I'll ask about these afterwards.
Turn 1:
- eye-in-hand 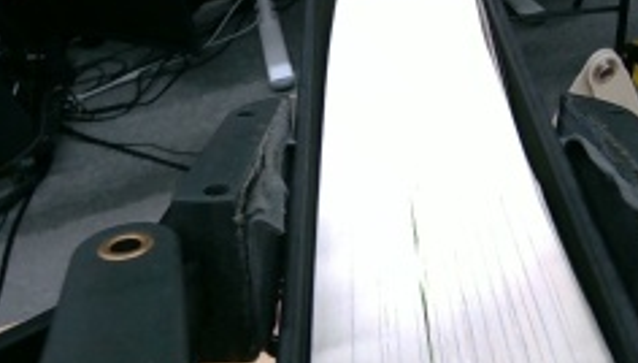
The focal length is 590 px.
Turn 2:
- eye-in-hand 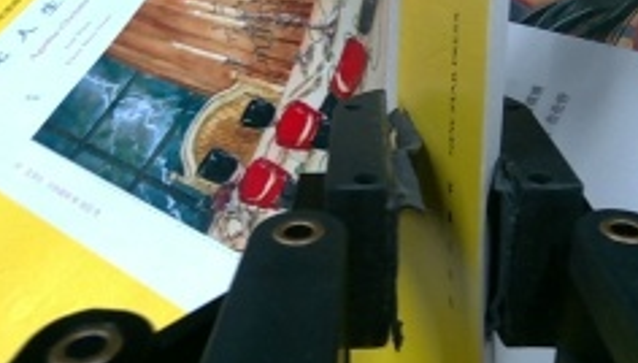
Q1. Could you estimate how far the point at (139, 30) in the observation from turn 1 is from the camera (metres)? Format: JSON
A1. {"result_m": 1.70}

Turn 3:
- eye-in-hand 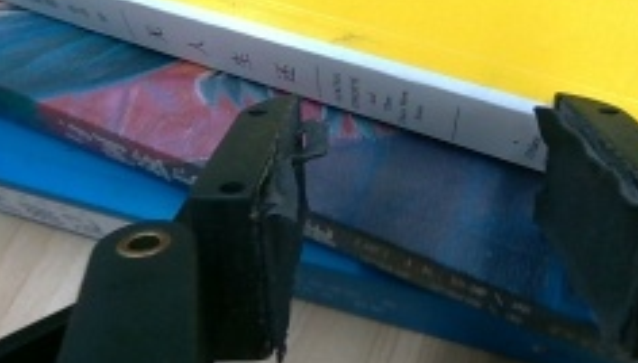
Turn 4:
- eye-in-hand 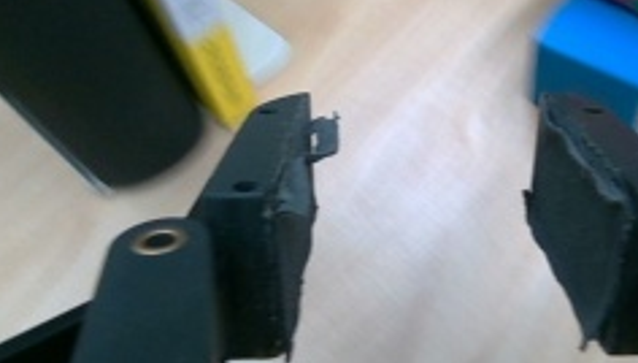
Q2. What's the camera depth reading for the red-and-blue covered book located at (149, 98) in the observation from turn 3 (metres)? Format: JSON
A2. {"result_m": 0.13}

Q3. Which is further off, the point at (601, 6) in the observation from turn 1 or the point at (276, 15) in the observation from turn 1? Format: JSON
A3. {"result": "point at (276, 15) in the observation from turn 1"}

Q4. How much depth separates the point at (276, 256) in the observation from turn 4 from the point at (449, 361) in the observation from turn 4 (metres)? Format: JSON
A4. {"result_m": 0.07}

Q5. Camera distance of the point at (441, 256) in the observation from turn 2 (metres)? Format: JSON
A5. {"result_m": 0.11}

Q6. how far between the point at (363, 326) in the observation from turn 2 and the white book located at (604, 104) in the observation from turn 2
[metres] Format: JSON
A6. {"result_m": 0.09}

